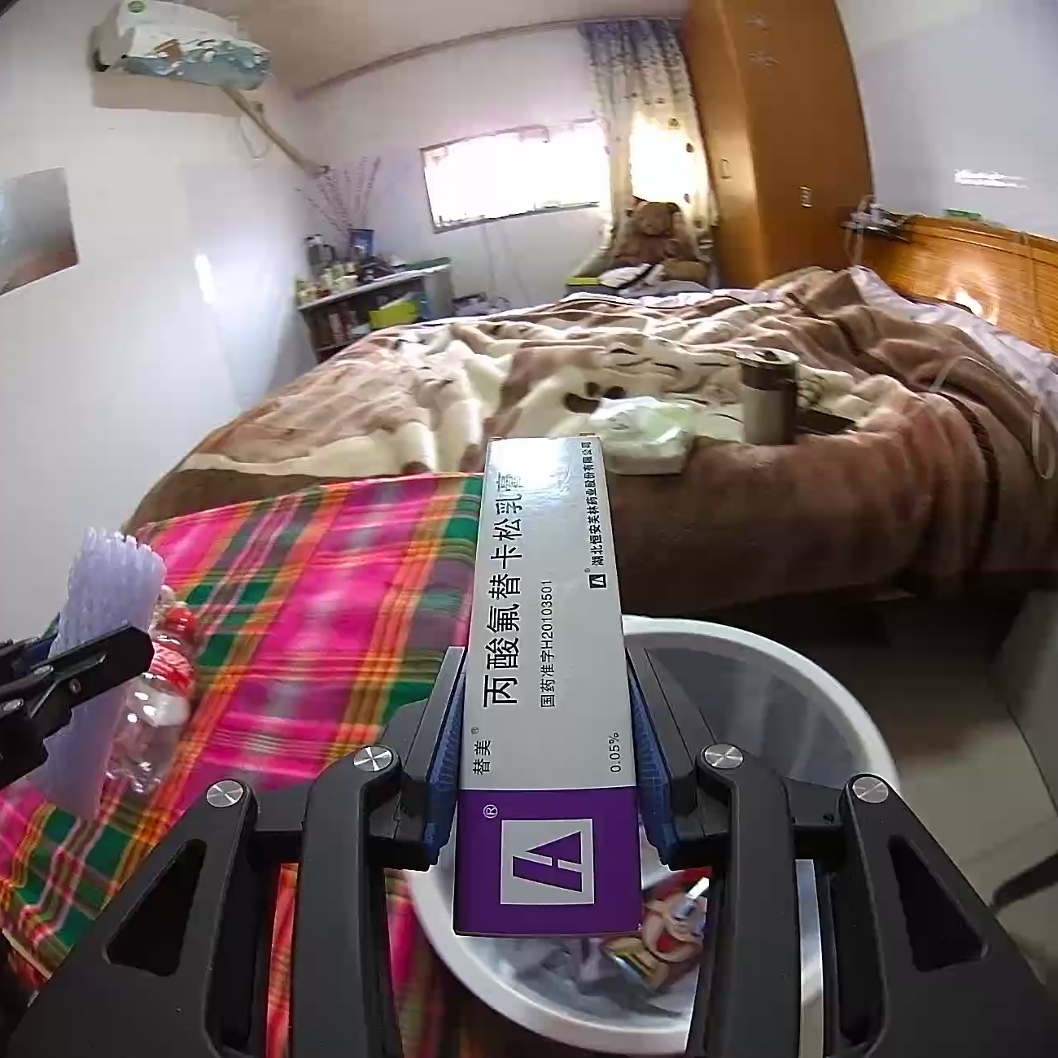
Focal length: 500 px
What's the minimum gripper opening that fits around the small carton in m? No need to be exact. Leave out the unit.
0.03
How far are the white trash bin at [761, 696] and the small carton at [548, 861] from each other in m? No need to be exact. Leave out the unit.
0.24
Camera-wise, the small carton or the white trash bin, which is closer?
small carton
